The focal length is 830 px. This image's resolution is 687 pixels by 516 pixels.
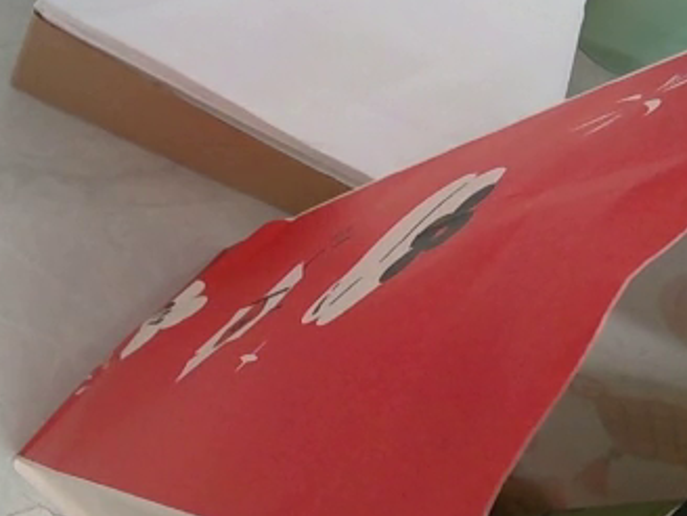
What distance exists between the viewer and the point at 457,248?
0.123m

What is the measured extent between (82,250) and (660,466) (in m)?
0.211

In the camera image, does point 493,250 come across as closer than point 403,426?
No

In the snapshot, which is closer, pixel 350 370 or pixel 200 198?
pixel 350 370

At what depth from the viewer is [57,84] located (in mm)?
293

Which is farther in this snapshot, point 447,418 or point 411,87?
point 411,87

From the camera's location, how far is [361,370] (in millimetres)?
110

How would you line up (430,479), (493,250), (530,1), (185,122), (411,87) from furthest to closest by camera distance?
(530,1) > (411,87) > (185,122) > (493,250) > (430,479)

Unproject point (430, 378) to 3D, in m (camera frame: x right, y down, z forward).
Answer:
(0.010, 0.014, 0.094)

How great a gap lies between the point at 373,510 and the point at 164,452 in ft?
0.236

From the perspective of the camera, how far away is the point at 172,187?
0.326 meters

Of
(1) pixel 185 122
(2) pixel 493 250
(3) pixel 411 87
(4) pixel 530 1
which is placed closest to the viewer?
(2) pixel 493 250

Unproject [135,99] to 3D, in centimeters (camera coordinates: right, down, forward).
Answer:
(-7.1, -5.4, 28.7)

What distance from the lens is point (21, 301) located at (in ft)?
0.961

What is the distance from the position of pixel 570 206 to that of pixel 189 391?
3.61 inches

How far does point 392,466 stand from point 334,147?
21.7 centimetres

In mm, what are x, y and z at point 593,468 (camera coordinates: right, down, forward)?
(80, 67, 256)

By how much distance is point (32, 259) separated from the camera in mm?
297

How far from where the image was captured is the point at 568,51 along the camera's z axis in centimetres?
35.7

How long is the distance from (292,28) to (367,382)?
212 millimetres

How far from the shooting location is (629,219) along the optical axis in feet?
0.306

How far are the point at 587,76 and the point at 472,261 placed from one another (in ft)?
1.209

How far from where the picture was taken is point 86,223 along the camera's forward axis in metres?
0.308
